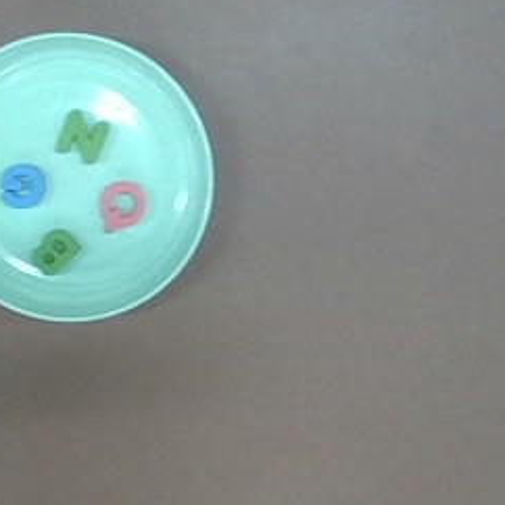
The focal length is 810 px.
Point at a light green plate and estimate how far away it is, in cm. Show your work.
Location: (69, 180)
Opposite edges: (67, 34), (67, 320)
Apparent span = 320 - 34 = 286 px
True span ≈ 19.7 cm
Distance from the camera = focal length · true span / apparent span = 810 · 19.7 / 286 = 55.8 cm
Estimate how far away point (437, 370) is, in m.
0.60
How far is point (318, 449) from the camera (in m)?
0.61
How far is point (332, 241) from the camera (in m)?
0.59
